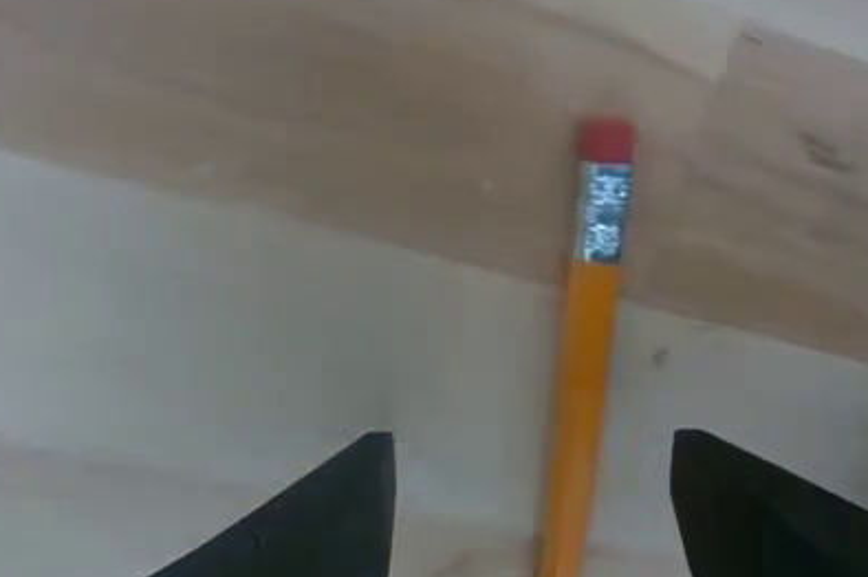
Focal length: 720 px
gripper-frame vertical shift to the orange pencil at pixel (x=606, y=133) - Up by 47 millimetres
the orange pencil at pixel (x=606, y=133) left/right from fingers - Right by 9 millimetres
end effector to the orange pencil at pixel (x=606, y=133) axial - 6 millimetres
